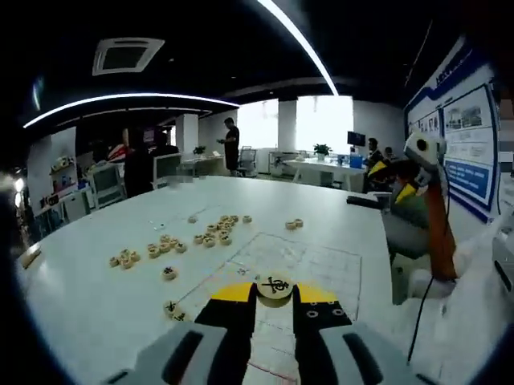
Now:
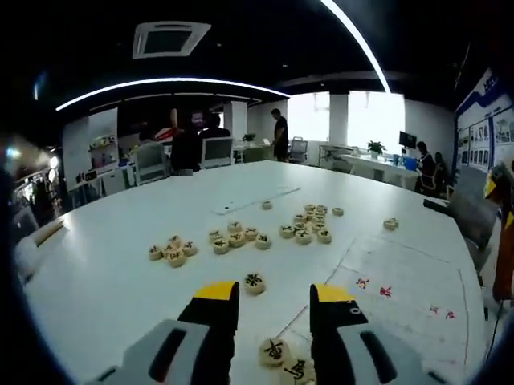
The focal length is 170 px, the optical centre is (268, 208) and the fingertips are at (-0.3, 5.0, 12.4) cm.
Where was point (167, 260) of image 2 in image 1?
[121, 265]
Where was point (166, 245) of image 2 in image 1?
[120, 255]
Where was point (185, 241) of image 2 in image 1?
[131, 251]
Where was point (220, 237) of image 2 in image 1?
[153, 247]
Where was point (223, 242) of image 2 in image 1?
[155, 250]
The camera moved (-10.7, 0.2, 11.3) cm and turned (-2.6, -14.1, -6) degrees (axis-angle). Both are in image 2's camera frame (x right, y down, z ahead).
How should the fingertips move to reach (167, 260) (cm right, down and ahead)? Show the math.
Same point in image 1: (121, 265)
Lens distortion: too large to triangulate
Depth by eye ≈ 22.1 cm
Right of the camera ≈ -15.7 cm
Down from the camera ≈ 8.1 cm
Offset = (right, down, depth) - fingertips = (-15.7, 8.1, 22.1) - (-0.3, 5.0, 12.4) = (-15.4, 3.1, 9.7) cm
Between the fingers? no
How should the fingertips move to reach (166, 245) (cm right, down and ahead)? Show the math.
Same point in image 1: (120, 255)
Lens distortion: too large to triangulate
Depth by eye ≈ 24.5 cm
Right of the camera ≈ -17.2 cm
Down from the camera ≈ 6.2 cm
Offset = (right, down, depth) - fingertips = (-17.2, 6.2, 24.5) - (-0.3, 5.0, 12.4) = (-16.9, 1.2, 12.1) cm
Between the fingers? no
